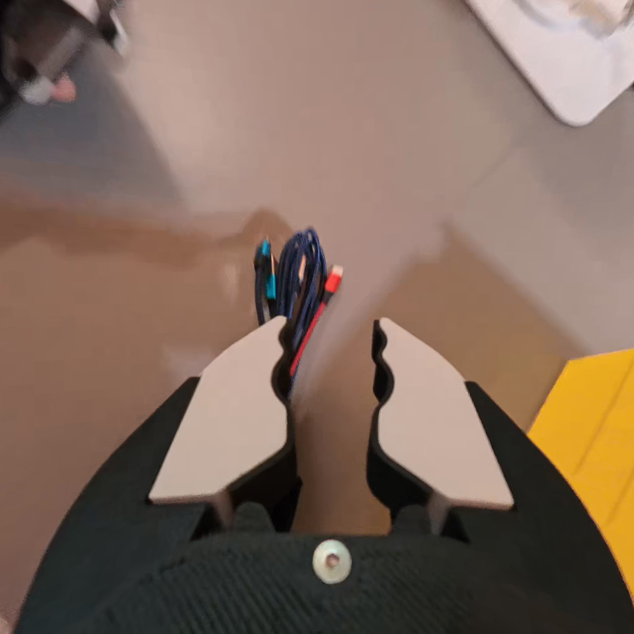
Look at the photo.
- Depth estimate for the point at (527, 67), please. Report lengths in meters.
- 0.271 m
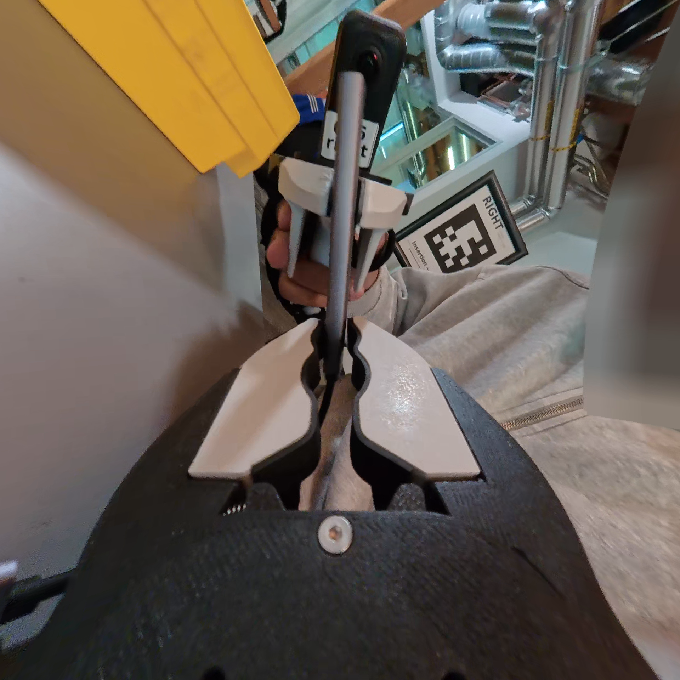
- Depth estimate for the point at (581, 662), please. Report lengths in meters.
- 0.037 m
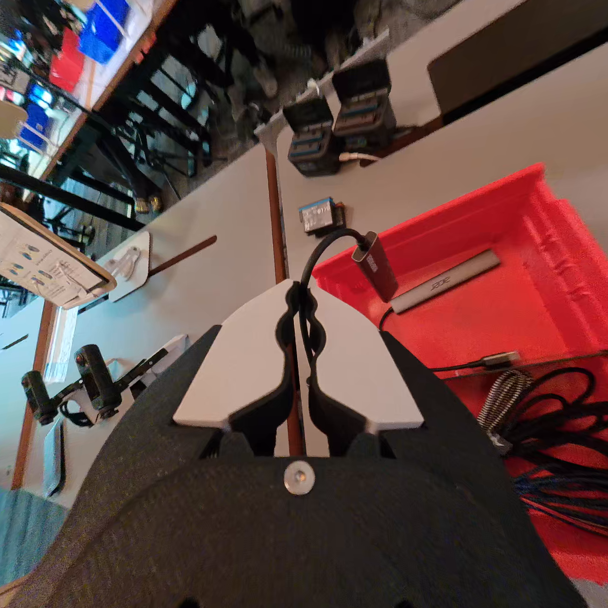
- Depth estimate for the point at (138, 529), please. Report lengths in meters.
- 0.044 m
